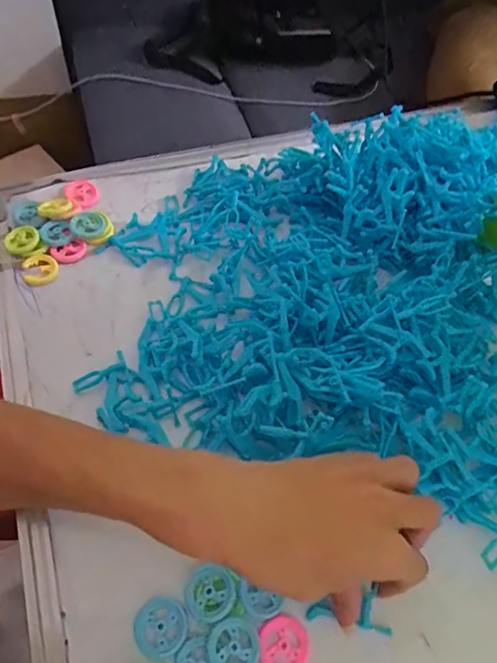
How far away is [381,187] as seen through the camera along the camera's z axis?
40.1 cm

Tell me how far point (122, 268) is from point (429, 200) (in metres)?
0.274

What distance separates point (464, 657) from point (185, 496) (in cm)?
19.9

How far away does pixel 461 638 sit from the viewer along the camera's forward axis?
28.0 centimetres

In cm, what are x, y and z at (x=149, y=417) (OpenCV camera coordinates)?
(-7.1, 6.1, 33.1)

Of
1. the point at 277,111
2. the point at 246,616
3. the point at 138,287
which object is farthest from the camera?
the point at 277,111

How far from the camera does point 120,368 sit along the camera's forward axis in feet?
1.138

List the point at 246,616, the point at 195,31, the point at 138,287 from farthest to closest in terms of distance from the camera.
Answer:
the point at 195,31, the point at 138,287, the point at 246,616

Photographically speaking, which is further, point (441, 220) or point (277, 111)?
point (277, 111)

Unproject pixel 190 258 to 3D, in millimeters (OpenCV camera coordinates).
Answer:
(-51, -66, 416)

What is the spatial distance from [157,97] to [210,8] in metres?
0.222

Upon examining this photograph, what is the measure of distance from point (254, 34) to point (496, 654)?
41.27 inches

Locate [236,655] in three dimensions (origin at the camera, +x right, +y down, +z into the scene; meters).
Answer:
(-0.007, 0.180, 0.259)

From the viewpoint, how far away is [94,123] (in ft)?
3.010

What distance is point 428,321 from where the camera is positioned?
345mm

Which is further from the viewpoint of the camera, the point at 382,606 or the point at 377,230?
the point at 377,230

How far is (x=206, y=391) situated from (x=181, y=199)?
0.205 m

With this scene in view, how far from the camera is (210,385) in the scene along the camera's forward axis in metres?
0.335

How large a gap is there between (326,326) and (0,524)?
0.588 meters

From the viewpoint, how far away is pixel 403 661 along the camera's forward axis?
0.272m

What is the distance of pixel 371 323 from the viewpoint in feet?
1.127

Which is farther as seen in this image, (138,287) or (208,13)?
(208,13)

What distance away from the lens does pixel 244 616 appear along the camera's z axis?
10.66 inches
